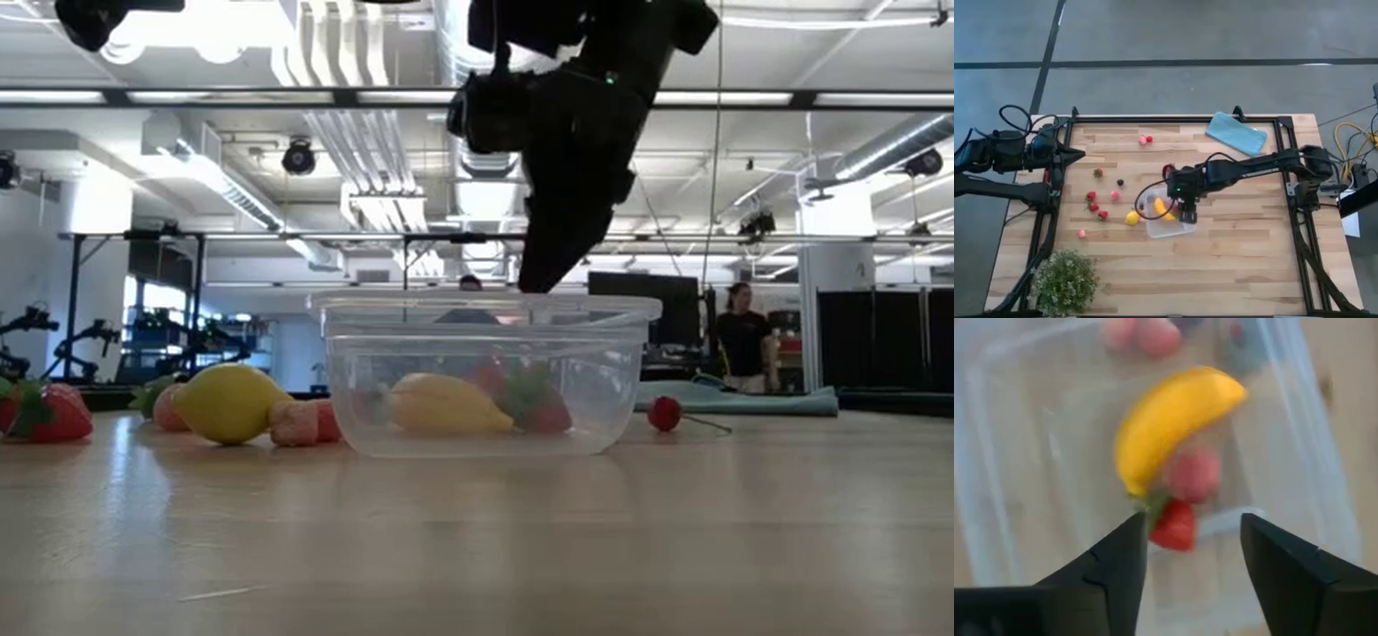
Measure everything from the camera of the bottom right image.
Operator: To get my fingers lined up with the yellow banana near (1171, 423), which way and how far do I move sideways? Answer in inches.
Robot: Left by 0.5 inches
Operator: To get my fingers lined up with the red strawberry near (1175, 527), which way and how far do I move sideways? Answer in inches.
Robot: Left by 0.4 inches
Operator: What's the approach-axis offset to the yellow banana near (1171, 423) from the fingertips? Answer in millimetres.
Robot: 69 millimetres
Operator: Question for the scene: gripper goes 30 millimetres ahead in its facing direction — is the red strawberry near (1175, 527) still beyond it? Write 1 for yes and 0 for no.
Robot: 1
